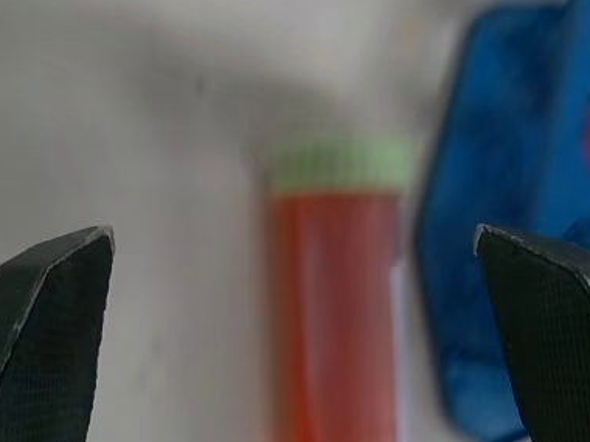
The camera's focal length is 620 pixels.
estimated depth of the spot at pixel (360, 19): 180mm
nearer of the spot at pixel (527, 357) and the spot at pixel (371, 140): the spot at pixel (527, 357)
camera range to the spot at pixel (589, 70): 156mm
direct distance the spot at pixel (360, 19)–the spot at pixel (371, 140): 48mm
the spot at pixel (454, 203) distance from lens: 175mm
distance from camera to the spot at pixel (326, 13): 176mm
